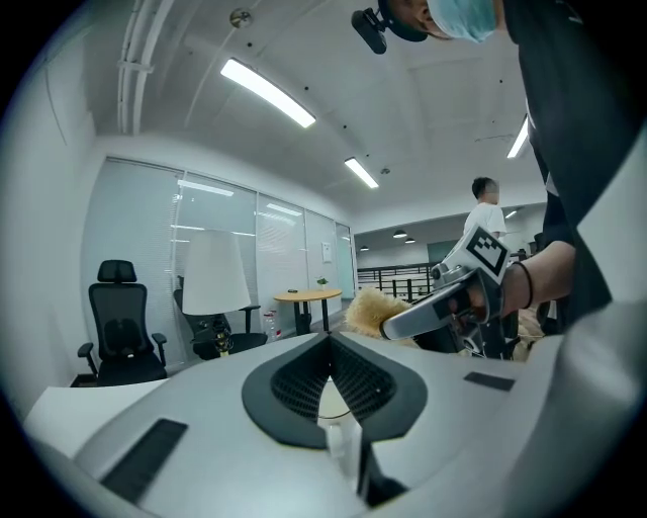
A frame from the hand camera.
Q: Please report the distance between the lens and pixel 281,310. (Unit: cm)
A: Roughly 238.2 cm from the viewpoint.
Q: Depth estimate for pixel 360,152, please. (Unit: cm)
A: Around 314.5 cm.
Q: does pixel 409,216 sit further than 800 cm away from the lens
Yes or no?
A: No.
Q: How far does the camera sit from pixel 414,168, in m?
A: The camera is 3.535 m from pixel 414,168.
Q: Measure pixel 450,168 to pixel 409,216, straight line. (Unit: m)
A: About 1.775 m, straight-line.
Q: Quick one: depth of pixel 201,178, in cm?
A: 158.0 cm, roughly.
